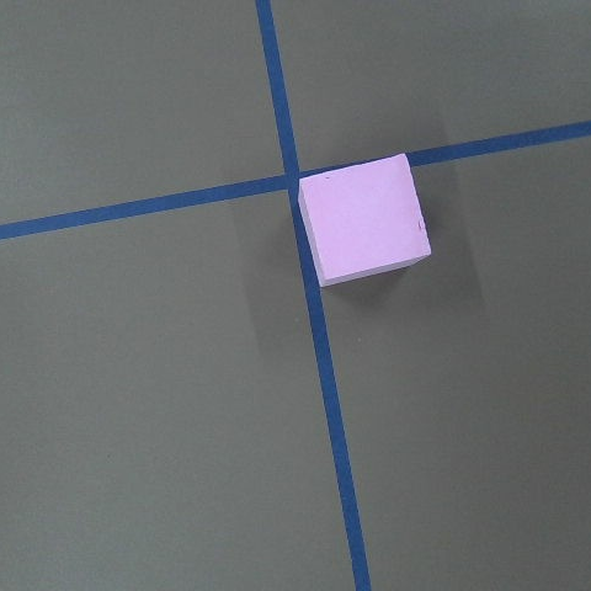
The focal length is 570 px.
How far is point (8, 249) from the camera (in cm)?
39.9
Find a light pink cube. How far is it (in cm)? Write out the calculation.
Pixel: (362, 221)
Endpoints: (307, 234), (420, 205)
Apparent size = √((420 - 307)² + (234 - 205)²) = 117 px
Real size ≈ 6.6 cm
Depth = focal length · real size / apparent size = 570 · 6.6 / 117 = 32.2 cm
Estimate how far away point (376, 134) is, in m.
0.389
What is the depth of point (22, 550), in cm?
39.1
